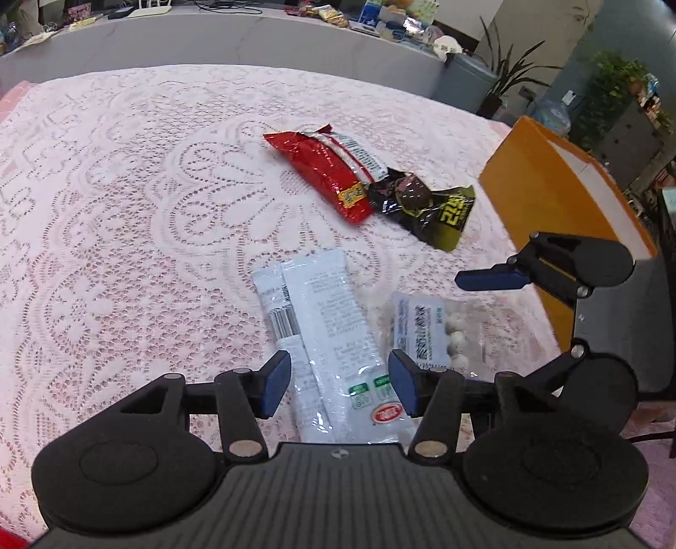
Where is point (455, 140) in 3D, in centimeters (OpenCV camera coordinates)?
(18.0, -22.2, 42.7)

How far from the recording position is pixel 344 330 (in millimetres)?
202

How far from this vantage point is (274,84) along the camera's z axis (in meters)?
0.370

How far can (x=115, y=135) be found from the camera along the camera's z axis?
0.244 meters

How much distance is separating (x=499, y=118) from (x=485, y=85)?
629 millimetres

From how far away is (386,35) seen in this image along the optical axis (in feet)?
3.721

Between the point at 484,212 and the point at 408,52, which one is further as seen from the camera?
the point at 408,52

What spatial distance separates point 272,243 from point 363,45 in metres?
1.394

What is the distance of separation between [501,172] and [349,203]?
0.715 feet

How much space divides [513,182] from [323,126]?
0.234 meters

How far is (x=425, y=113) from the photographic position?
45.0 centimetres

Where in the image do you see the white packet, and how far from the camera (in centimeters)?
(324, 332), 19.9 centimeters

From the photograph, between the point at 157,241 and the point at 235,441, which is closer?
the point at 235,441

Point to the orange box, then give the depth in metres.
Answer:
(546, 190), 0.274 metres

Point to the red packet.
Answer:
[324,173]

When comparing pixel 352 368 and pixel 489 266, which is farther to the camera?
pixel 489 266

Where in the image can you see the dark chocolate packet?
(426, 206)

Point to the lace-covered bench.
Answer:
[127,210]

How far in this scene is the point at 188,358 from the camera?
0.169 meters

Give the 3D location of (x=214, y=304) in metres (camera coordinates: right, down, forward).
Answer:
(-0.080, 0.013, 0.192)

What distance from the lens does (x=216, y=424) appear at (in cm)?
15.3

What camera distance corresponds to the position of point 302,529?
0.133ft
